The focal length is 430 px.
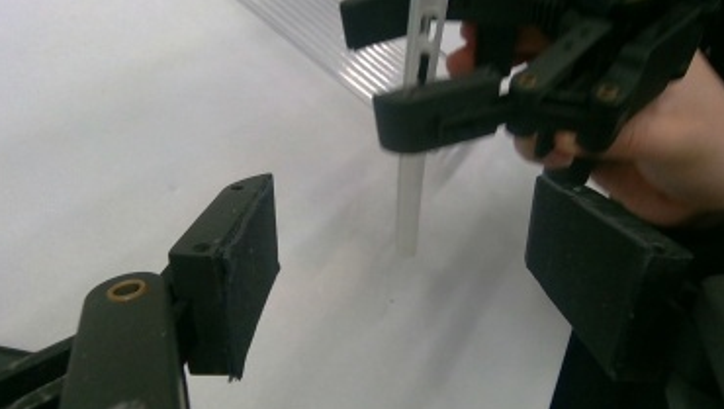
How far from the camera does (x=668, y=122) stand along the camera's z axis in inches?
6.74

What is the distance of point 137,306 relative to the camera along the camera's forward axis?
0.215 feet

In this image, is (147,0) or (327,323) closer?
(327,323)

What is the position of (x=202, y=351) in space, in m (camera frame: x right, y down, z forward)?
(-0.028, 0.026, 0.074)

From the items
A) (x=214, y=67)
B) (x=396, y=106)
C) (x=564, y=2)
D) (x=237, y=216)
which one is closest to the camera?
(x=237, y=216)

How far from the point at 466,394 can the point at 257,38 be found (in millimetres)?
286

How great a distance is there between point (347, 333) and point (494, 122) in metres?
0.141

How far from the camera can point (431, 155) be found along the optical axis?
332 millimetres

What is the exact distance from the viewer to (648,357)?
0.075 meters

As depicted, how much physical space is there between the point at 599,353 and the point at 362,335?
0.164 metres

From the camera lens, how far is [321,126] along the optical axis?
0.993 feet

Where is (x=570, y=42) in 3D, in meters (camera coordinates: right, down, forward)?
(0.071, -0.056, 0.144)

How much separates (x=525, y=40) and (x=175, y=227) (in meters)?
0.198

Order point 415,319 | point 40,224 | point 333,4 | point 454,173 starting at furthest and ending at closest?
point 333,4 → point 454,173 → point 415,319 → point 40,224

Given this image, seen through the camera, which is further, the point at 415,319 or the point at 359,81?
the point at 359,81

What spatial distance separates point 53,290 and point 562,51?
226mm

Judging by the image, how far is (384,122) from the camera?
0.137 m

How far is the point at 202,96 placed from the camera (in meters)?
0.274

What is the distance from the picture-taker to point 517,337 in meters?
0.275

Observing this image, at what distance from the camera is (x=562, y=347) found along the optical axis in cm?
28.5

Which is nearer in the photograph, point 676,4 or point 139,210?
point 676,4

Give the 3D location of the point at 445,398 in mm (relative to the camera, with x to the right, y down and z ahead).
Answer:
(45, 106, 233)

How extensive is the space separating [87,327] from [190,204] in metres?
0.180
